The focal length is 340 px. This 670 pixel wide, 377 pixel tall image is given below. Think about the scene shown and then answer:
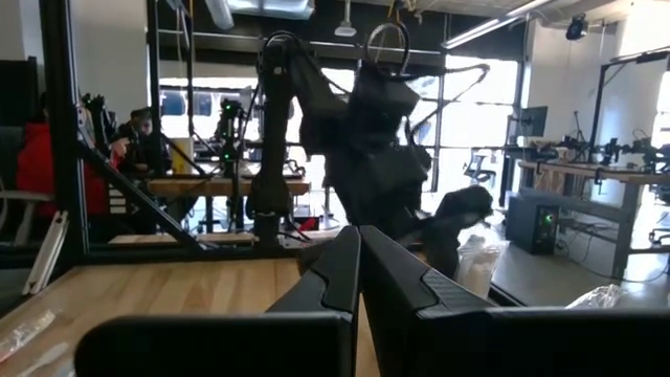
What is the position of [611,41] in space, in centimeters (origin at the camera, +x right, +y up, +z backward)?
(332.1, 170.6, -401.0)

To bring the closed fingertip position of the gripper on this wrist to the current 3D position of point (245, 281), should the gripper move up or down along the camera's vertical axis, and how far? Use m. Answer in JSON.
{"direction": "down", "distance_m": 0.150}

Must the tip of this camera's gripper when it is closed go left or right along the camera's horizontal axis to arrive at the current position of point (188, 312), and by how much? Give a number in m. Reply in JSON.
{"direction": "left", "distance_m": 0.218}

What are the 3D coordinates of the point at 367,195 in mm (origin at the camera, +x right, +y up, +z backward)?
(31, -9, -307)

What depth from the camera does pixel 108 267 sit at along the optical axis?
0.626 meters

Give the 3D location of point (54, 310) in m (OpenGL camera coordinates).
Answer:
(-0.394, -0.178, -0.477)

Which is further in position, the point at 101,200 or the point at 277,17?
the point at 277,17

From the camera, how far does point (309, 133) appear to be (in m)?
0.394

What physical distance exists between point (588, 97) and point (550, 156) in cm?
108.0

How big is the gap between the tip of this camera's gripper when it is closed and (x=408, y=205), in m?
0.197

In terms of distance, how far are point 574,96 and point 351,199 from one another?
4.794 meters

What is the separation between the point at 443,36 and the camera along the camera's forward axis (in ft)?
15.036

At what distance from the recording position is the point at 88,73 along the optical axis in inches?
128.19

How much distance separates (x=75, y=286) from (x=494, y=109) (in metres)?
5.018

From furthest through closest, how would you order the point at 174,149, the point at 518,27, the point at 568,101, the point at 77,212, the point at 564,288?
the point at 518,27, the point at 568,101, the point at 564,288, the point at 174,149, the point at 77,212

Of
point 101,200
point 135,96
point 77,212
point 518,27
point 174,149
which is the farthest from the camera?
point 518,27

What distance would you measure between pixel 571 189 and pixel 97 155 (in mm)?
3934

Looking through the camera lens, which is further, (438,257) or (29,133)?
(29,133)

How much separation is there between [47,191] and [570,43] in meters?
5.403

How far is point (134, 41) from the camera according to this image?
10.749 feet

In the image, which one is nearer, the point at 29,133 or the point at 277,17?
the point at 29,133

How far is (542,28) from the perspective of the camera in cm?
433.9

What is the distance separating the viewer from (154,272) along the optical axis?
612 mm

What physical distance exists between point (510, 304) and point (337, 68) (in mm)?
4257

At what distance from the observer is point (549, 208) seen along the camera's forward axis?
307.7 centimetres

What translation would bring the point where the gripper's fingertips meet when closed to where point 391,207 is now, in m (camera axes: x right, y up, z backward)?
(0.040, -0.002, -0.188)

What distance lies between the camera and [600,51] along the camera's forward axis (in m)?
4.080
